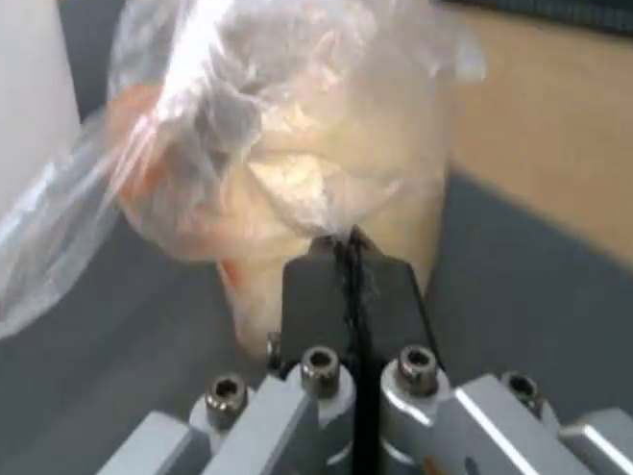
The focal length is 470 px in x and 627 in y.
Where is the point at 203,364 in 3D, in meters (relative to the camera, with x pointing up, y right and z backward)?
(-0.031, -0.037, -0.150)

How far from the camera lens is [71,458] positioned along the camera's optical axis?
0.132m

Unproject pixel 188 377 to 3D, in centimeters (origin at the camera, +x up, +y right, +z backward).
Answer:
(-3.3, -4.1, -14.7)

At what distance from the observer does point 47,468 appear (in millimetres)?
131

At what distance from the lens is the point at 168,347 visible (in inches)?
6.08

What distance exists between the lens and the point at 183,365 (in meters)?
0.150

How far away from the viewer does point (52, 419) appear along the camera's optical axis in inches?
5.53

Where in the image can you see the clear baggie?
[258,140]

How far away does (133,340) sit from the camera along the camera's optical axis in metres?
0.156

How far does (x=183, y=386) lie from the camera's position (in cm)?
14.5

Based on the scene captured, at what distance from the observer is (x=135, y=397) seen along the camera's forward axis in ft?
0.469
